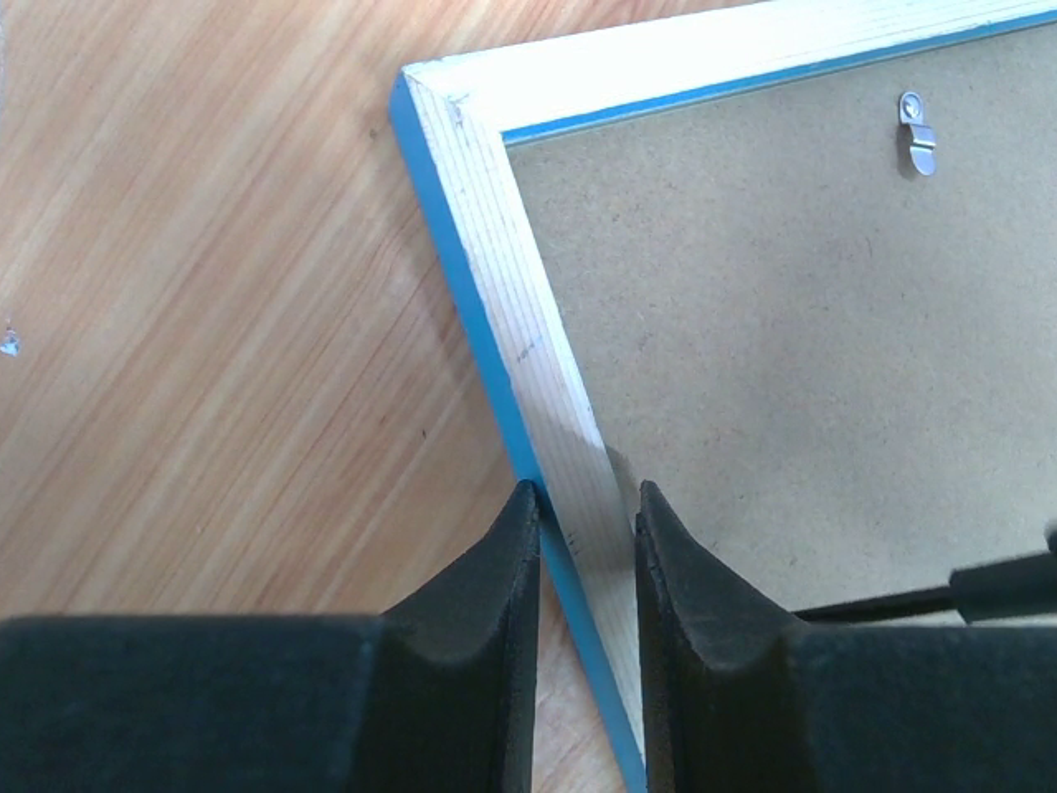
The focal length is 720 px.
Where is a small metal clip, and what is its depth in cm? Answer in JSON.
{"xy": [909, 106], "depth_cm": 18.5}
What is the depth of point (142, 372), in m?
0.13
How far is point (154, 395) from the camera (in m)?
0.13
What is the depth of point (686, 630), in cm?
7.6
